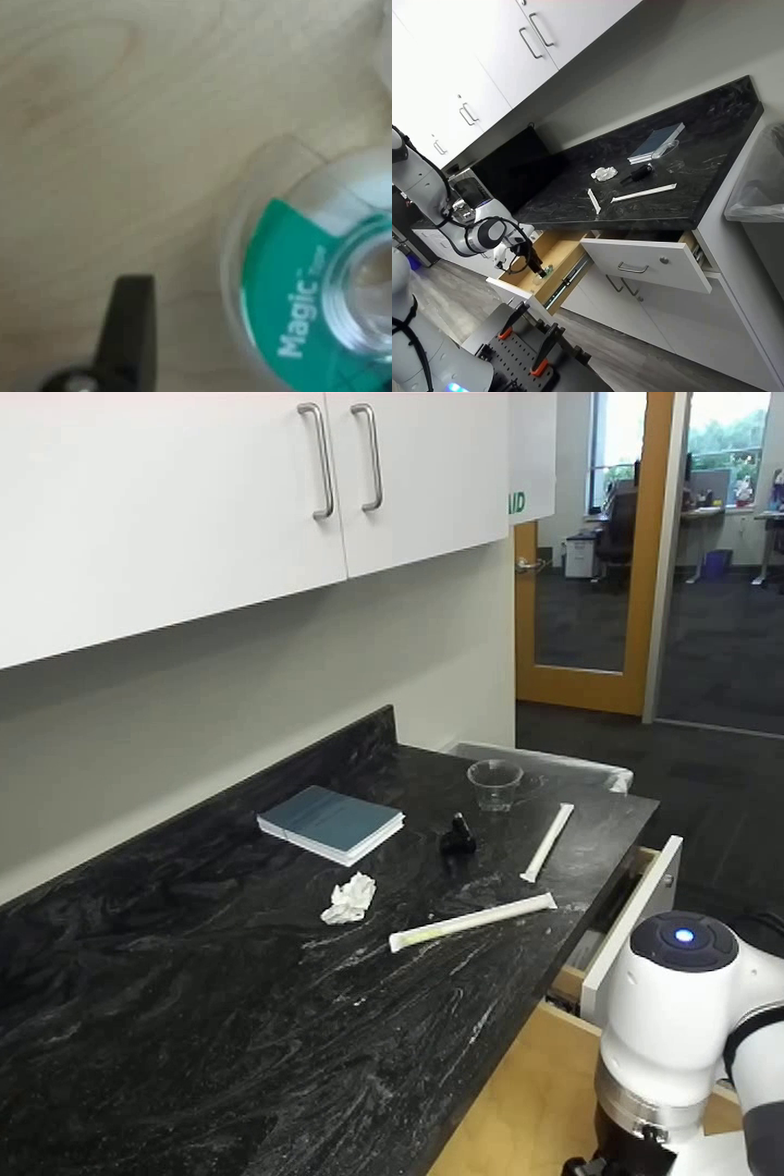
Work out whether pixel [29, 24] or pixel [200, 352] is the more distant one. -> pixel [200, 352]
Depth estimate for pixel [47, 3], please. Report lengths in centimetres. Digits only. -> 17.6
Where along the depth axis is pixel [223, 153], counting from the camera (centimetres)? Digits only. -> 18.8
Compute the depth of pixel [391, 79] in camera coordinates. Report lengths in centimetres. Digits only. -> 18.2
How far is pixel [47, 3] to pixel [223, 153] (centimetres)? Digits only. -> 5.0
does the camera sit more than 8 cm from pixel [273, 12] -> Yes.
